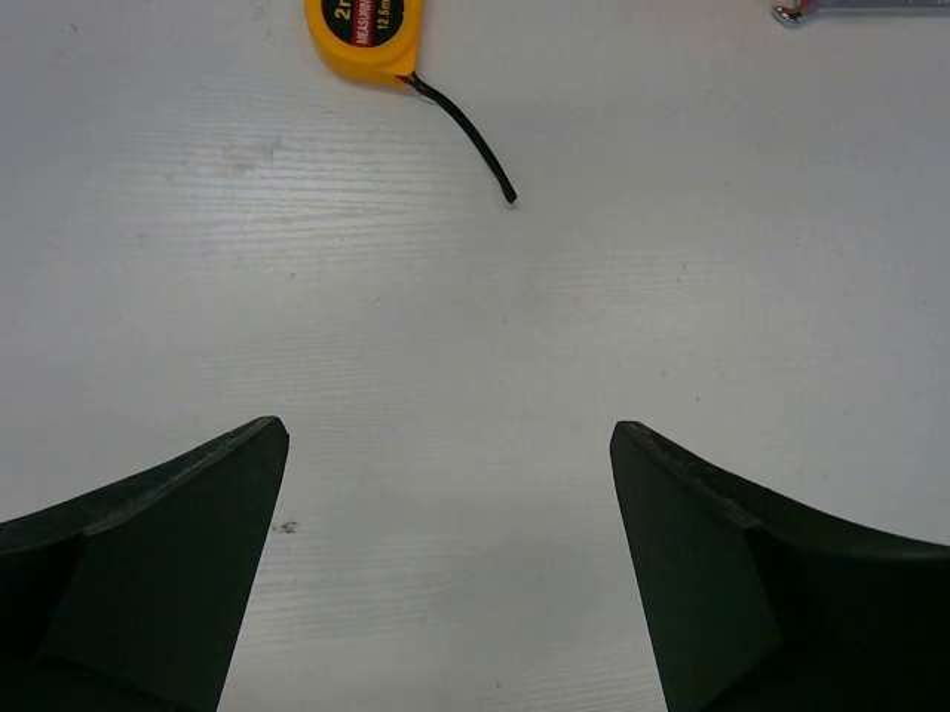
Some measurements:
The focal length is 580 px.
The side offset from the fingertips to the yellow tape measure at pixel column 364, row 30 works out to 4.6 cm left.
Depth-wise, along the approach, the yellow tape measure at pixel column 364, row 30 lies in front of the fingers by 22.0 cm.
